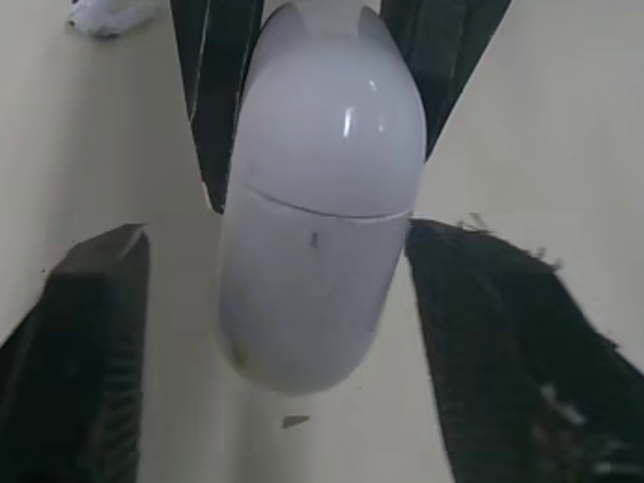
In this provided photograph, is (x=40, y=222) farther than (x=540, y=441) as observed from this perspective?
Yes

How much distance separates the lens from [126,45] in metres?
0.235

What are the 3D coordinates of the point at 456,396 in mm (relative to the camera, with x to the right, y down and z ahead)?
(14, 16, 79)

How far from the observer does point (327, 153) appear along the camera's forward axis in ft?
0.235

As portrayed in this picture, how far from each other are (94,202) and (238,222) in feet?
0.461

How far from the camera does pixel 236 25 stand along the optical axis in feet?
0.312

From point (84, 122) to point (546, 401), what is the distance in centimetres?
18.4

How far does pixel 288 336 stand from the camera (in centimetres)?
7.9

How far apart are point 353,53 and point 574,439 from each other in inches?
1.62

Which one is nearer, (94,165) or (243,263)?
(243,263)

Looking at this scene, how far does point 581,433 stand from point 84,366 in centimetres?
4.2

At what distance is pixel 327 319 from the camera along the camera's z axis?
0.260ft

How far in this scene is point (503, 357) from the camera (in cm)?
7.2

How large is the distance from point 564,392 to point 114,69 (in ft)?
0.649

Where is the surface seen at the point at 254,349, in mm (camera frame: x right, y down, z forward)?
(-7, 12, 81)

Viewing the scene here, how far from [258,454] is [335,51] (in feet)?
0.405

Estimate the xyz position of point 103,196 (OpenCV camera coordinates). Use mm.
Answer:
(-63, -13, 206)

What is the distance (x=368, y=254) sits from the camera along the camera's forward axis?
0.254ft

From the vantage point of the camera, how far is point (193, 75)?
3.77 inches

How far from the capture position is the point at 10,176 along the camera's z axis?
20.6 cm
